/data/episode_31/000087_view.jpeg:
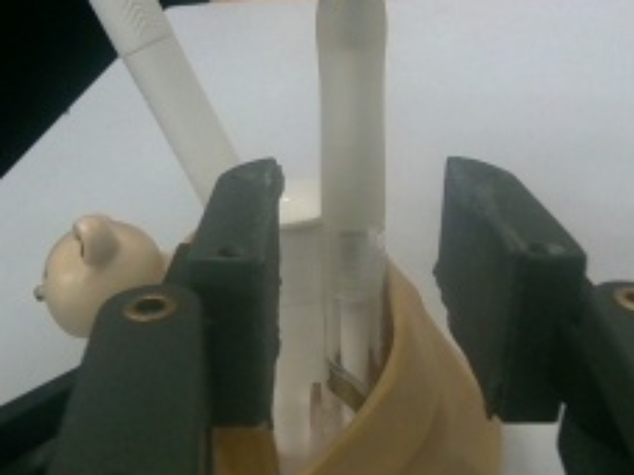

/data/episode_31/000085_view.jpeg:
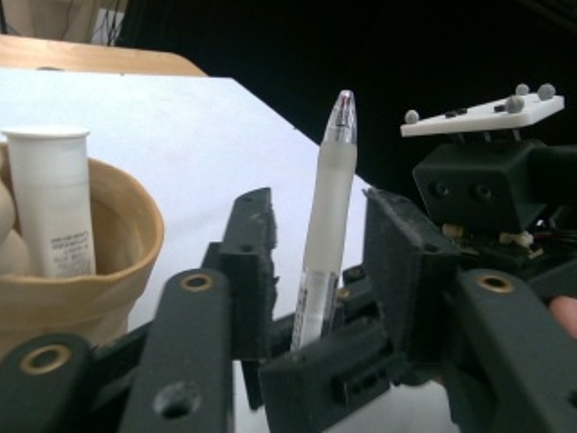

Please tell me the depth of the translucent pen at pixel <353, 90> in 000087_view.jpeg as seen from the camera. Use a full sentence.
The camera sees the translucent pen at pixel <353, 90> in 000087_view.jpeg at a depth of 0.089 metres.
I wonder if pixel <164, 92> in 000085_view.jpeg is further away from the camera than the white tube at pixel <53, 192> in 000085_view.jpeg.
yes
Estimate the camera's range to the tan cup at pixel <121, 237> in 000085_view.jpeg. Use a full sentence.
The distance from the camera to the tan cup at pixel <121, 237> in 000085_view.jpeg comes out to 0.159 metres.
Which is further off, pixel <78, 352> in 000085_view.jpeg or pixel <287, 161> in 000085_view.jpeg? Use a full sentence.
Checking pixel <78, 352> in 000085_view.jpeg against pixel <287, 161> in 000085_view.jpeg, the farther from the camera turns out to be pixel <287, 161> in 000085_view.jpeg.
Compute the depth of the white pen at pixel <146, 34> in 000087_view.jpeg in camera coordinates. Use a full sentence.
The white pen at pixel <146, 34> in 000087_view.jpeg appears at a camera distance of 0.123 metres.
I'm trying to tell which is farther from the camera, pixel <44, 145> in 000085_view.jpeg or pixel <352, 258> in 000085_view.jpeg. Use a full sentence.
Comparing pixel <352, 258> in 000085_view.jpeg and pixel <44, 145> in 000085_view.jpeg, the more distant object is pixel <352, 258> in 000085_view.jpeg.
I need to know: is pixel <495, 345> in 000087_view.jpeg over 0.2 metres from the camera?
no
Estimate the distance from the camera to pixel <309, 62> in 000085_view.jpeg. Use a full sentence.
In camera coordinates, pixel <309, 62> in 000085_view.jpeg has a depth of 1.139 metres.
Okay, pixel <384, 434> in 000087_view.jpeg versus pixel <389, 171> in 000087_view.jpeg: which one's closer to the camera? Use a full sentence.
For pixel <384, 434> in 000087_view.jpeg versus pixel <389, 171> in 000087_view.jpeg, closer to the camera is pixel <384, 434> in 000087_view.jpeg.
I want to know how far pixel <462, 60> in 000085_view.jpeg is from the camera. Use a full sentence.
Seen from the camera, pixel <462, 60> in 000085_view.jpeg lies at a depth of 0.954 metres.
